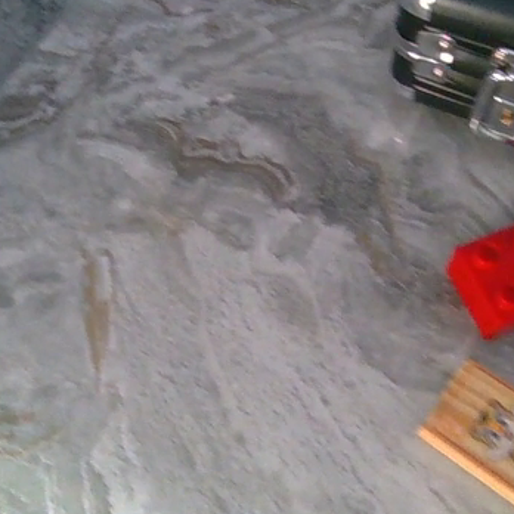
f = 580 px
With 24 cm more along my pointing direction, would I still be short of the metal latches at (510, 104)?
1) No 2) Yes
1) No
What left-right shift would put the TCP in line with the metal latches at (510, 104)?
1) 9 cm right 2) 9 cm left
1) 9 cm right
